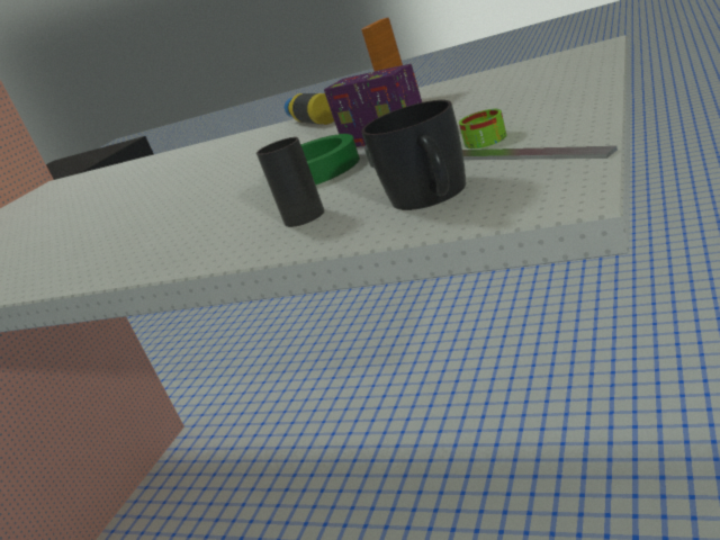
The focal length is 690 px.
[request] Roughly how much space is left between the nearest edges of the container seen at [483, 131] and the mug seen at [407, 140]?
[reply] 62 mm
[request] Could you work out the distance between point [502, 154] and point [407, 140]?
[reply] 115 mm
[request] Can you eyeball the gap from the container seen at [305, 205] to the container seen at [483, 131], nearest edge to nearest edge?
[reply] 150 mm
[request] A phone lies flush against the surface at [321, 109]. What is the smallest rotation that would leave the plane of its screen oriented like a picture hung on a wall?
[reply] 0°
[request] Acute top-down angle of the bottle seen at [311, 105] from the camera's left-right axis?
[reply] 60°
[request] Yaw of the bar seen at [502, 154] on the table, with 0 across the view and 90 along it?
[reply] 47°
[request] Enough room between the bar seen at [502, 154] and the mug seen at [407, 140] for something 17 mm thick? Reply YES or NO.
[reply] YES
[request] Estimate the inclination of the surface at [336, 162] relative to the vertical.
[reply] 0°
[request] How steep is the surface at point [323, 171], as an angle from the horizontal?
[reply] 90°
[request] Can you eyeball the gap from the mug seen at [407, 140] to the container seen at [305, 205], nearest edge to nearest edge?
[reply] 63 mm
